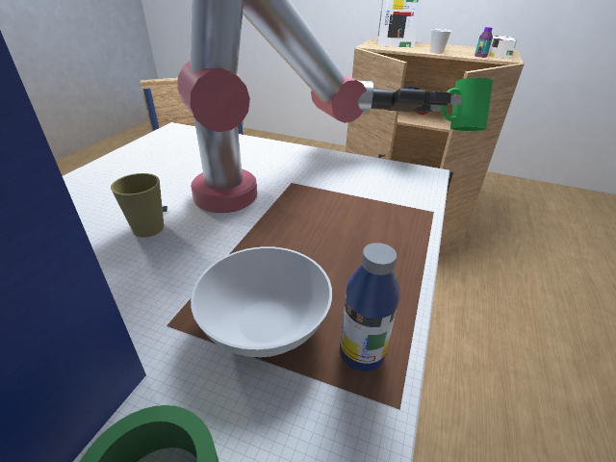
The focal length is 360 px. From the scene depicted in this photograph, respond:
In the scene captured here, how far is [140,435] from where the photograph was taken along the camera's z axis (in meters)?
0.300

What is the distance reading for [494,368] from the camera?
4.620 feet

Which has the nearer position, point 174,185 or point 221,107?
point 221,107

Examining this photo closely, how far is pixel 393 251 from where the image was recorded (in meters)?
0.327

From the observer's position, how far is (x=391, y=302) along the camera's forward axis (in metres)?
0.333

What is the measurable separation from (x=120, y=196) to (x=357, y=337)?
0.389m

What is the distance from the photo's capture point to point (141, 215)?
54.3cm

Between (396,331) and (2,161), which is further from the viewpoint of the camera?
(396,331)

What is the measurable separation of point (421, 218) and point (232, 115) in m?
0.360

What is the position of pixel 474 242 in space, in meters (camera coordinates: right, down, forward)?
(0.956, 0.063, 2.064)

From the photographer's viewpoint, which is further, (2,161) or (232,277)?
(232,277)

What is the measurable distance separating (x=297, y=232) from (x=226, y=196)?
138 millimetres

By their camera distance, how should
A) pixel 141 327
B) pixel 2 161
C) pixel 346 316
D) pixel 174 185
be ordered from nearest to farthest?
1. pixel 2 161
2. pixel 346 316
3. pixel 141 327
4. pixel 174 185

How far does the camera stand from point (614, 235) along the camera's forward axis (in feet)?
7.049

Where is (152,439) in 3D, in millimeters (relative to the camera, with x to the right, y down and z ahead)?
(-134, 180, 310)

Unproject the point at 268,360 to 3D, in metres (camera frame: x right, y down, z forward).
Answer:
(-0.044, 0.143, 0.398)

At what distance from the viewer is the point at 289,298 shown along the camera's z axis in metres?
0.463

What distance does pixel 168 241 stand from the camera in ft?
1.858

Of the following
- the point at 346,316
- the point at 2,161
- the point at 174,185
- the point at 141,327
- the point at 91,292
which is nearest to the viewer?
the point at 2,161

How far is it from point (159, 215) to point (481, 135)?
1.453 metres

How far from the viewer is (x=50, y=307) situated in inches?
10.16

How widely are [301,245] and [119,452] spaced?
0.344 metres

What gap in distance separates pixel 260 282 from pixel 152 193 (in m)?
0.217
